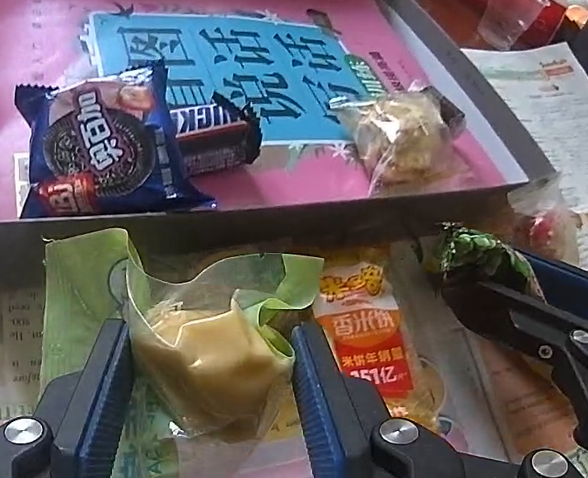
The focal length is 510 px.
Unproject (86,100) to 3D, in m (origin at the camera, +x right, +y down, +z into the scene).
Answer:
(-0.073, -0.049, 0.166)

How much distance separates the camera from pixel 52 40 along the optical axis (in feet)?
0.755

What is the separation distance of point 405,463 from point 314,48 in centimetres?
28.8

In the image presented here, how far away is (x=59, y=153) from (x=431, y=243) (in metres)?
0.183

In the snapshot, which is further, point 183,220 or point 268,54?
point 268,54

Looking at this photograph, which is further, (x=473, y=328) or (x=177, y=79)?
(x=177, y=79)

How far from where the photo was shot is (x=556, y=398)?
229 millimetres

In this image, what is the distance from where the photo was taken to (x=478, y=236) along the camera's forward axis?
0.175 meters

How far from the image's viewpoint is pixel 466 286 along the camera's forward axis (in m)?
0.180

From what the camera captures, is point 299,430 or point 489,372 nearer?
point 299,430

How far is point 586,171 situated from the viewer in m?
0.398

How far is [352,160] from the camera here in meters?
0.257

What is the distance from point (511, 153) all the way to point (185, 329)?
0.878ft

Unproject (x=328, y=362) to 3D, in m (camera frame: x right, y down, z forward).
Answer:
(0.008, 0.026, 0.105)

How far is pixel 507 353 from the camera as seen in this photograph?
0.235 meters

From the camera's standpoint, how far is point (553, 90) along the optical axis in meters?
0.456

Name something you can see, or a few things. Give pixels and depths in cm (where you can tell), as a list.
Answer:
- orange rice-cracker pack (364, 339): 17.7 cm
- blue Oreo packet (105, 149): 16.0 cm
- clear wrapper (207, 361)
- clear-wrapped pastry (401, 133)
- dark chocolate bar (219, 137): 20.5 cm

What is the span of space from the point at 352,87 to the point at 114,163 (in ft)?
0.609
